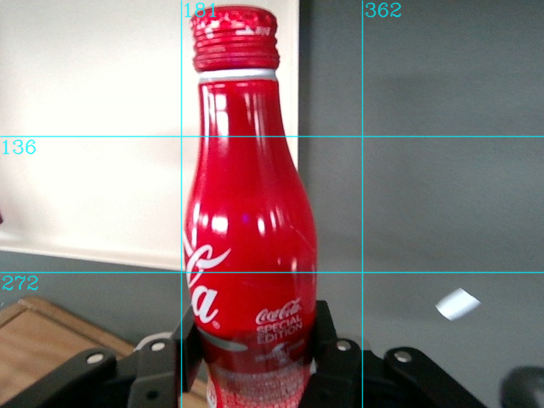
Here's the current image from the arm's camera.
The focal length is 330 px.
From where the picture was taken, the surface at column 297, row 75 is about 246 millimetres away.
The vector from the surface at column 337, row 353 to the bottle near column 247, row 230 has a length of 48 millimetres.
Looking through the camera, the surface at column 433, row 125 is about 240 millimetres away.
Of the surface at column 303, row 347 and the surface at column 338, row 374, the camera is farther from the surface at column 303, row 347.
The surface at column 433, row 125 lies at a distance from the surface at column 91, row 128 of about 288 millimetres.
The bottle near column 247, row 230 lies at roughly 106 millimetres from the camera.
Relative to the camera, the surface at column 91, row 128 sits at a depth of 294 millimetres.
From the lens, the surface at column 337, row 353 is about 102 millimetres away.
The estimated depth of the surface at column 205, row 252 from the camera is 111 millimetres.
